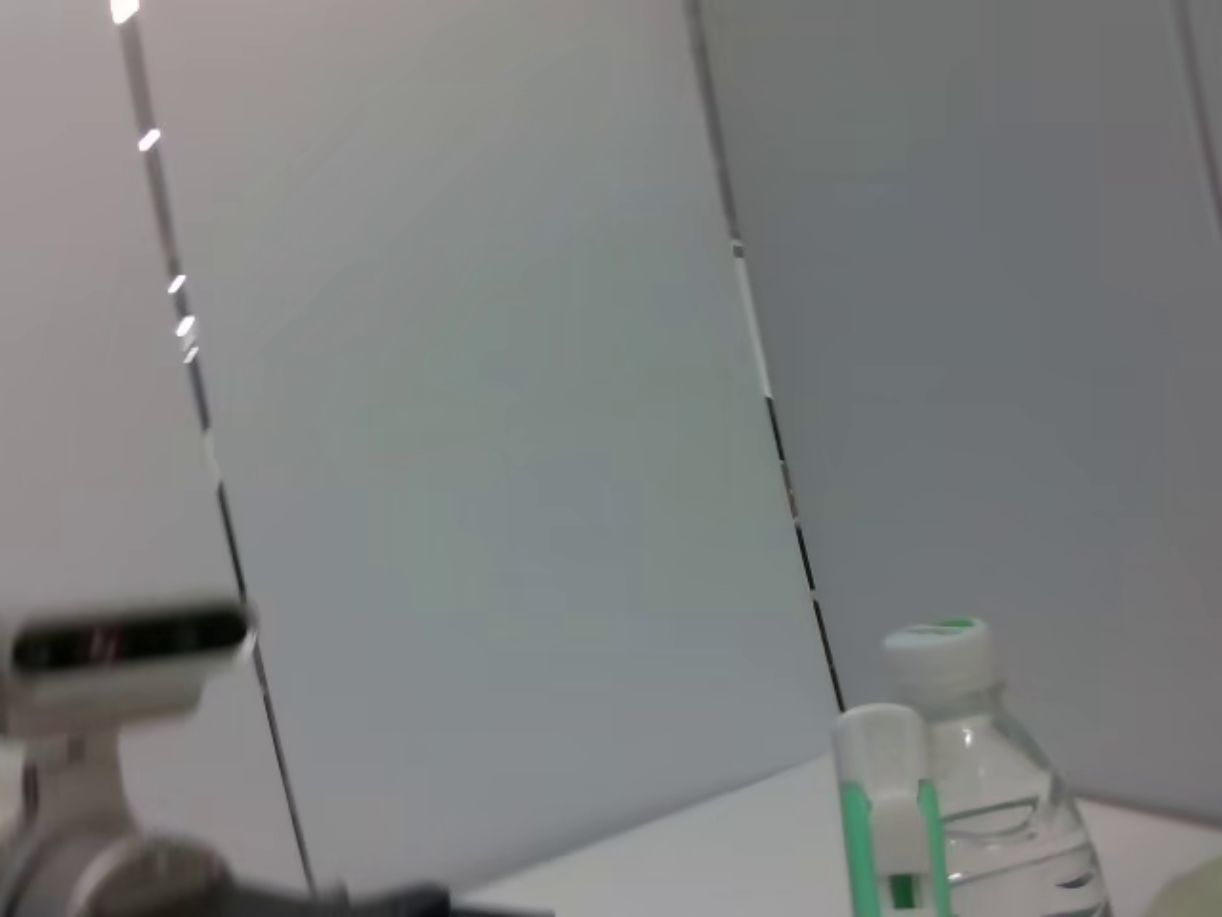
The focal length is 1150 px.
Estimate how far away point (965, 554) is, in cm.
72.0
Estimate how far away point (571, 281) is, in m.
0.841
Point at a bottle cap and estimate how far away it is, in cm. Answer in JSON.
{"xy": [944, 660], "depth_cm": 32.6}
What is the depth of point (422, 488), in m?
0.798
